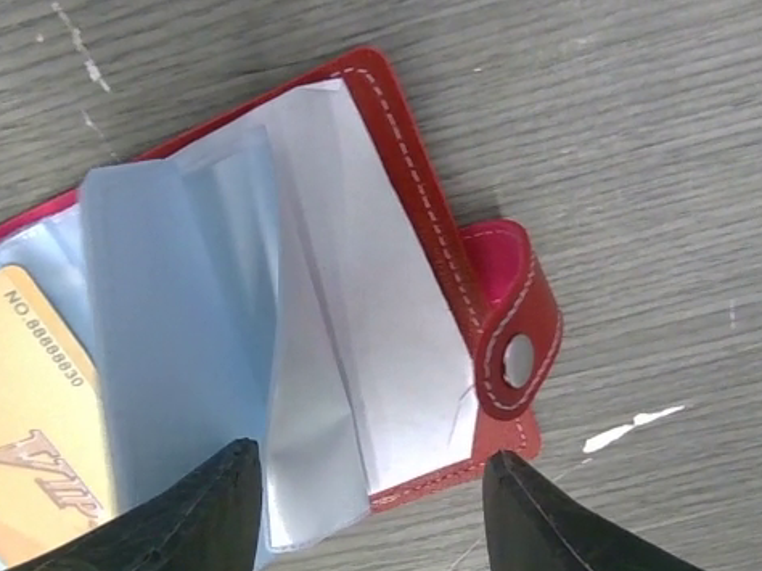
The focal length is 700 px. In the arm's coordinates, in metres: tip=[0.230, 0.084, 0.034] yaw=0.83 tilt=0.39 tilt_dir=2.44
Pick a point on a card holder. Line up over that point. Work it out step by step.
Card holder: at (307, 346)
Where the gripper would land: (372, 426)
Offset right in the picture ≈ -0.014 m
Offset up in the picture ≈ 0.023 m
Picture right, in the arm's axes = (cos(yaw), sin(yaw)) = (cos(0.83), sin(0.83)) = (0.675, 0.738)
Picture up, in the arm's axes = (-sin(yaw), cos(yaw)) = (-0.738, 0.675)
Move = offset right × picture right + offset up × picture up = -0.014 × (0.675, 0.738) + 0.023 × (-0.738, 0.675) = (-0.026, 0.005) m
Goal = tip + move = (0.230, 0.084) + (-0.026, 0.005) = (0.204, 0.089) m
Length of the move = √((-0.026)² + 0.005²) = 0.026 m
Lined up before the move (within 0.02 m)? 0.026 ≥ 0.02, so no
